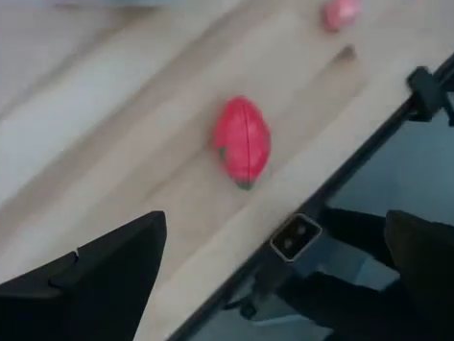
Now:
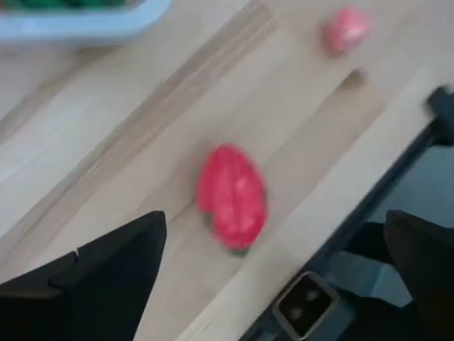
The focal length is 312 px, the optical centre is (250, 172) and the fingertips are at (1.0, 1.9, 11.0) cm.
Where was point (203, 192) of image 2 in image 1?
[219, 133]
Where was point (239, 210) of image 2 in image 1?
[248, 149]
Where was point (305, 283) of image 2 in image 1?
[297, 222]
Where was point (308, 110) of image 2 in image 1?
[307, 77]
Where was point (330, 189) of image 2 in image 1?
[323, 146]
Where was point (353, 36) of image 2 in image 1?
[347, 15]
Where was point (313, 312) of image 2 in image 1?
[301, 242]
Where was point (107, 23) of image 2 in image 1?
out of view
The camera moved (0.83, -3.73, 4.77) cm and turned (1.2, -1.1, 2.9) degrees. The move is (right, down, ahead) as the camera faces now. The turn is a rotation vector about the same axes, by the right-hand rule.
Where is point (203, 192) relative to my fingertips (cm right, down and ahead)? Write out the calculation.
Match in image 1: (219, 133)
Lens distortion: small
Corrected for the turn = (219, 133) rotated by (-1.2, 1.1, -2.9) degrees = (223, 141)
Shift in y = 141 - 192 = -51 px
Pixels from centre = 141 - 172 = -31 px
Depth = (focal length × move down - pixels from centre × move ahead) / shift = (312 × (-3.73) - (-31) × 4.77) / (-51) = (-1163.76 - (-147.87)) / (-51) = -1015.89 / (-51) = 19.9 cm
Right of the camera = (x - centre x) × depth / focal length = (203 - 250) × 19.9 / 312 = -3.0 cm
Down from the camera = (y - centre y) × depth / focal length = (192 - 172) × 19.9 / 312 = 1.3 cm
From the fingertips = (right, down, depth) - fingertips = (-3.0, 1.3, 19.9) - (1.0, 1.9, 11.0) = (-4.0, -0.6, 8.9) cm
Between the fingers? no
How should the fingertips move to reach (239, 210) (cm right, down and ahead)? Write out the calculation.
Match in image 1: (248, 149)
Lens distortion: small
Corrected for the turn = (248, 149) rotated by (-1.2, 1.1, -2.9) degrees = (253, 156)
Shift in y = 156 - 210 = -54 px
Pixels from centre = 156 - 172 = -16 px
Depth = (focal length × move down - pixels from centre × move ahead) / shift = (312 × (-3.73) - (-16) × 4.77) / (-54) = (-1163.76 - (-76.32)) / (-54) = -1087.44 / (-54) = 20.1 cm
Right of the camera = (x - centre x) × depth / focal length = (239 - 250) × 20.1 / 312 = -0.7 cm
Down from the camera = (y - centre y) × depth / focal length = (210 - 172) × 20.1 / 312 = 2.4 cm
From the fingertips = (right, down, depth) - fingertips = (-0.7, 2.4, 20.1) - (1.0, 1.9, 11.0) = (-1.7, 0.5, 9.1) cm
Between the fingers? no
